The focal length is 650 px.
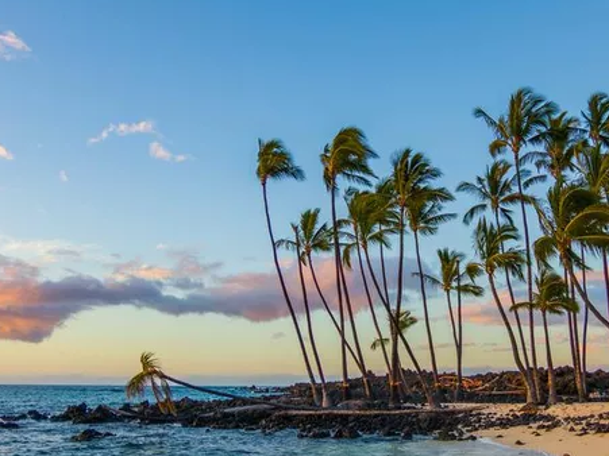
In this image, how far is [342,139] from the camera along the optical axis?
40816mm

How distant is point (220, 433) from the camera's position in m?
37.2

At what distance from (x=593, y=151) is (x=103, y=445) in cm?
2900

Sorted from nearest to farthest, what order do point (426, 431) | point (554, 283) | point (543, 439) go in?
1. point (543, 439)
2. point (426, 431)
3. point (554, 283)

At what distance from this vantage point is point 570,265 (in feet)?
106

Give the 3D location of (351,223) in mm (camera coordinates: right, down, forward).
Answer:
(3293, -278, 44565)

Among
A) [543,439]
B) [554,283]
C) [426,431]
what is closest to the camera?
[543,439]

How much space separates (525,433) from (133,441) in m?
19.0

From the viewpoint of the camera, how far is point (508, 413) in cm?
3381

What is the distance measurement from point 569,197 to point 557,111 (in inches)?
329

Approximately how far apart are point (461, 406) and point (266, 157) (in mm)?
19677

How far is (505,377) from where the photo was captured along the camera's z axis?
190 ft

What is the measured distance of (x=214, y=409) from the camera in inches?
1914

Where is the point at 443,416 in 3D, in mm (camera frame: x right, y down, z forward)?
(7741, 10511, 35096)

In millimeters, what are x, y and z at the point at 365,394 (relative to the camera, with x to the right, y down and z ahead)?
(4892, 13403, 51429)

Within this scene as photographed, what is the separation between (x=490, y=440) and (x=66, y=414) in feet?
117

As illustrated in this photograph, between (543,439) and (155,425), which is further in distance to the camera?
(155,425)

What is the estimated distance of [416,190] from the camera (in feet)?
130

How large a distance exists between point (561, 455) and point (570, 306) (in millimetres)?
19352

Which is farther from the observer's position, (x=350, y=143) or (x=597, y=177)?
(x=350, y=143)

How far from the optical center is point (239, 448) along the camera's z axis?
28.2 meters

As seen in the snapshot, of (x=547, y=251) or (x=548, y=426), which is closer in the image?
(x=548, y=426)

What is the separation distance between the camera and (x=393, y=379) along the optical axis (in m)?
42.4
